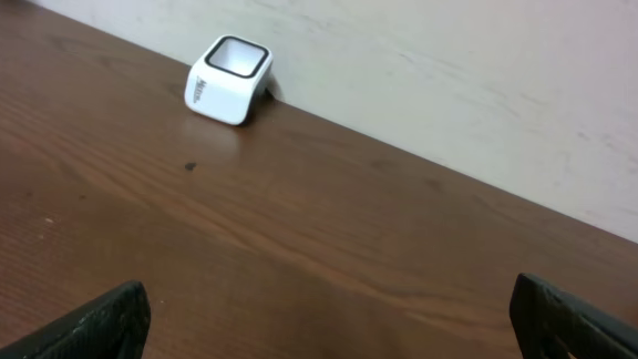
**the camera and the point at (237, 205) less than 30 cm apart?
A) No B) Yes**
A

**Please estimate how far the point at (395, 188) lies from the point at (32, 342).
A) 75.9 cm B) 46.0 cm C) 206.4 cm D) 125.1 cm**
B

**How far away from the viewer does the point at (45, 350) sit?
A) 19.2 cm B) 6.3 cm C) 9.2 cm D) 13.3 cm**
B

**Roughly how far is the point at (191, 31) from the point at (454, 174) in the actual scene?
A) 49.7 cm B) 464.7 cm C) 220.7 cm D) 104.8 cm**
A

